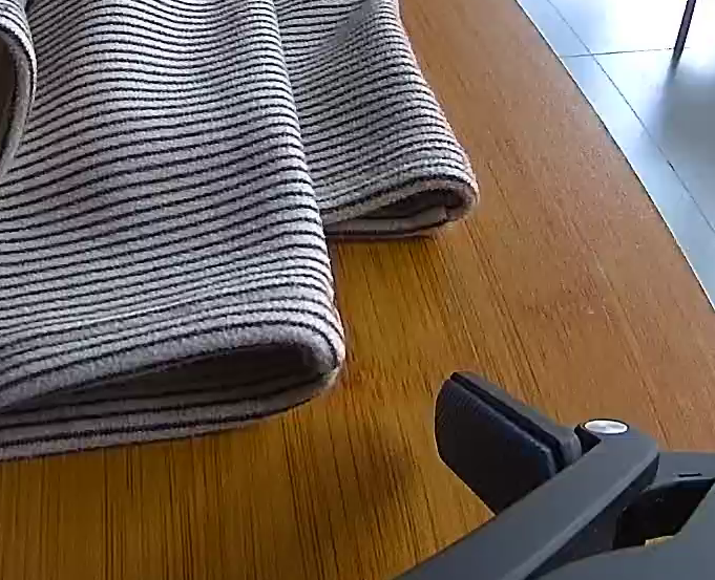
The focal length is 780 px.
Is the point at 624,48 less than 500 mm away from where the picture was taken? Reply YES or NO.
NO

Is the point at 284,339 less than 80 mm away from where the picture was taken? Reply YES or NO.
NO

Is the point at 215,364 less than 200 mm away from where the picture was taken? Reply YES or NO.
YES

